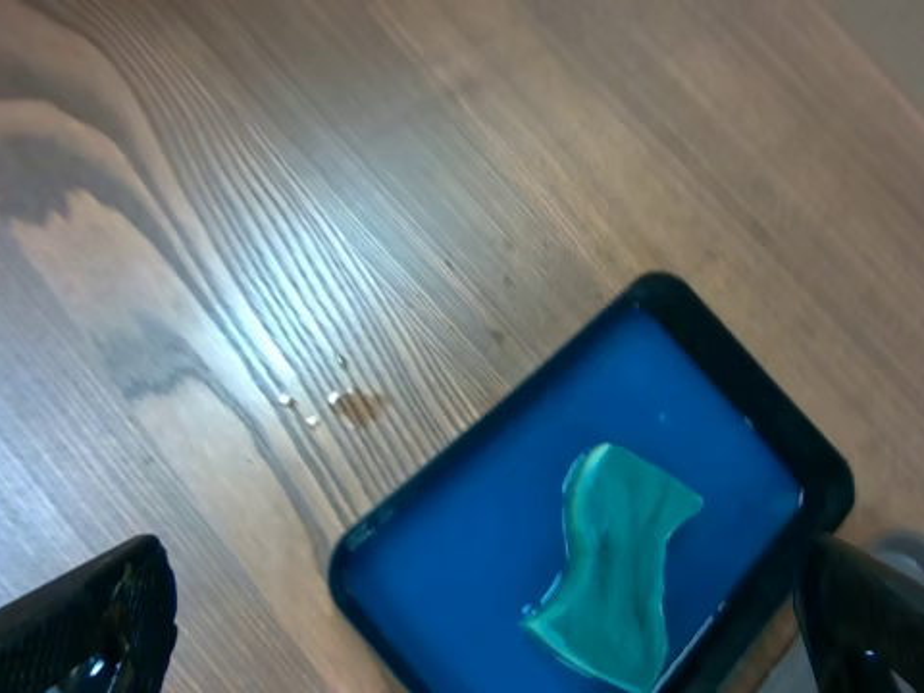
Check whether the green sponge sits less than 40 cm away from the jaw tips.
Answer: yes
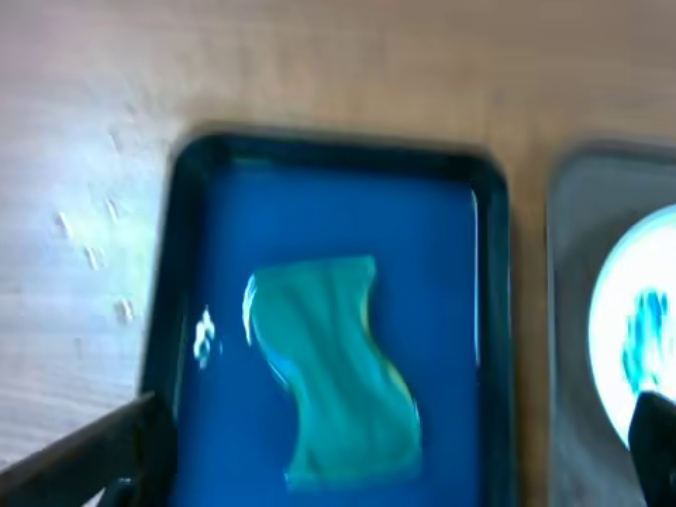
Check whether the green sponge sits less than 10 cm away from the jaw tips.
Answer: no
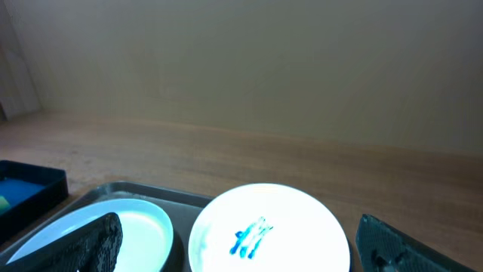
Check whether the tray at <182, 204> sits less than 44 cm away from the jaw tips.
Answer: yes
